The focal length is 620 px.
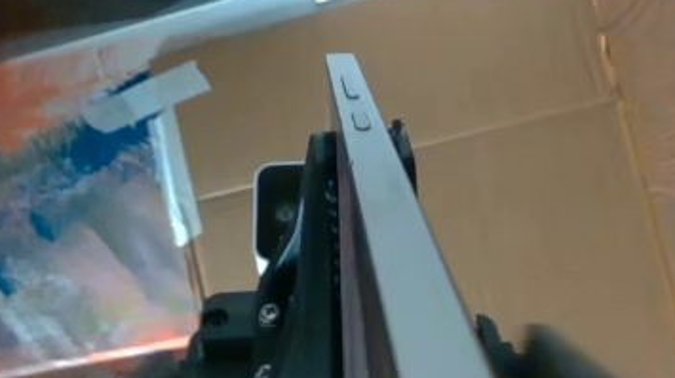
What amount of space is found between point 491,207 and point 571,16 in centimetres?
26.1

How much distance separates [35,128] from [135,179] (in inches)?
6.99

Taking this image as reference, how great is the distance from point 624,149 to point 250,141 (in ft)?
1.56

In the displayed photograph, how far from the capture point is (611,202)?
0.75 metres

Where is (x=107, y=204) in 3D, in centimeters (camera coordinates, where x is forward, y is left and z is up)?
(87.5, 32.8, -2.1)

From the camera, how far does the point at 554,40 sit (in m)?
0.77

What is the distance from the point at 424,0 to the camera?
0.79 metres

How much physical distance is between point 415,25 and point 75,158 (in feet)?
1.69

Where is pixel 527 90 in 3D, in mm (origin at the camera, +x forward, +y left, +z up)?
(772, -239, 125)

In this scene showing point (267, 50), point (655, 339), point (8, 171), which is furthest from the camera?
point (8, 171)

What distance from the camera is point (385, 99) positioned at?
31.59 inches

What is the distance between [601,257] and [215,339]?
67.1 centimetres

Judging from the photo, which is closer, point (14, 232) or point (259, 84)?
point (259, 84)

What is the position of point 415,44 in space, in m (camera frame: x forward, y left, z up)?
(0.796, -0.101, 0.188)

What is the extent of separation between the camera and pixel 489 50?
2.562 feet

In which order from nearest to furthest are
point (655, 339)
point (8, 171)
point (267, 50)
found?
point (655, 339) < point (267, 50) < point (8, 171)

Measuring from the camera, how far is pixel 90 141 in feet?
2.88

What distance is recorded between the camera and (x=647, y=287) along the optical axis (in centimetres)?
74.0

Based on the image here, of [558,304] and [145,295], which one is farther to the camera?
[145,295]

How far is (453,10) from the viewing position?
2.586 feet

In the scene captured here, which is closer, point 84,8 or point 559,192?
point 559,192

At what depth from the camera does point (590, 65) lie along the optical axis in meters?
0.76

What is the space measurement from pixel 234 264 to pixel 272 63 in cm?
27.8
